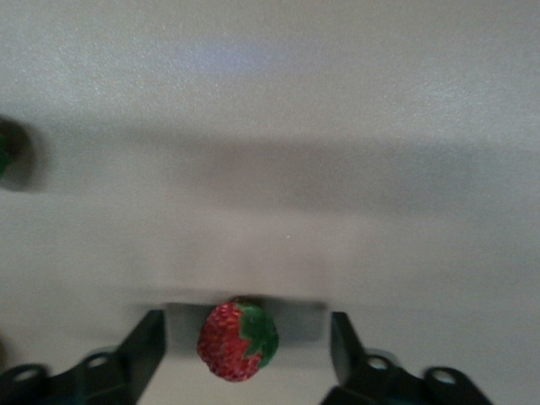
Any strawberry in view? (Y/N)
Y
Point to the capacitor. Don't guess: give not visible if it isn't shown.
not visible
